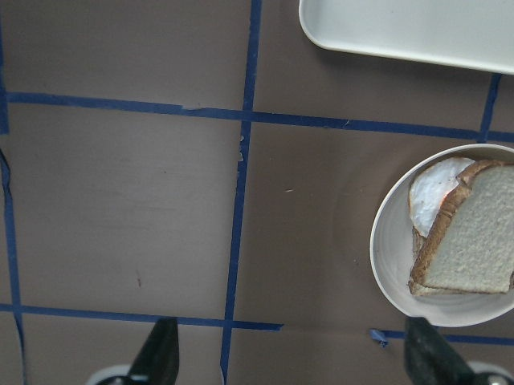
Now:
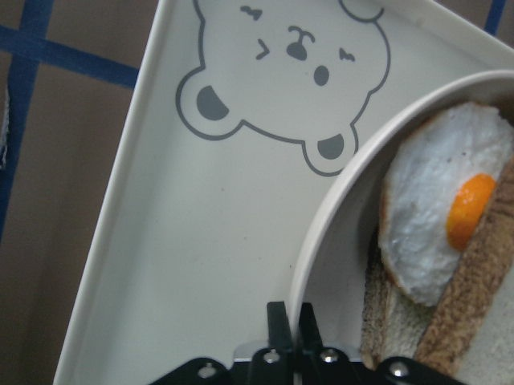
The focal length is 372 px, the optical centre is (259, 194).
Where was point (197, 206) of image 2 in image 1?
out of view
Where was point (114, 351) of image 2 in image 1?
[322, 0]
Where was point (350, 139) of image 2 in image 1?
out of view
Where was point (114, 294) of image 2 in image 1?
out of view
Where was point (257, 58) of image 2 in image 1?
out of view
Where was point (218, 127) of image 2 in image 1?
out of view
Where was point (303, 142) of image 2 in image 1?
out of view
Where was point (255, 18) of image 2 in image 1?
out of view
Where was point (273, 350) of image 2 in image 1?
on the gripper
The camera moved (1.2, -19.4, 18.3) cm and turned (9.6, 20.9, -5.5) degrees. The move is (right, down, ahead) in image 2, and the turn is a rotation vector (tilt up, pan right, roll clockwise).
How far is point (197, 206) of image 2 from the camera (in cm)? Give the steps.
In image 1: out of view, so can't triangulate
Estimated depth ~ 18.8 cm
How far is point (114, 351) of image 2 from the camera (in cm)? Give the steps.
In image 1: (322, 0)
Lens distortion: small
Without the rotation = (322, 0) rotated by (-9.6, -20.9, 5.5) degrees = (199, 74)
Disparity in y = 74 - 351 = -277 px
Pixels from centre = 74 - 194 = -120 px
Depth = (focal length * move down - pixels from centre * move ahead) / disparity = (372 * (-19.4) - (-120) * 18.3) / (-277) = (-7216.8 - (-2196)) / (-277) = -5020.8 / (-277) = 18.1 cm
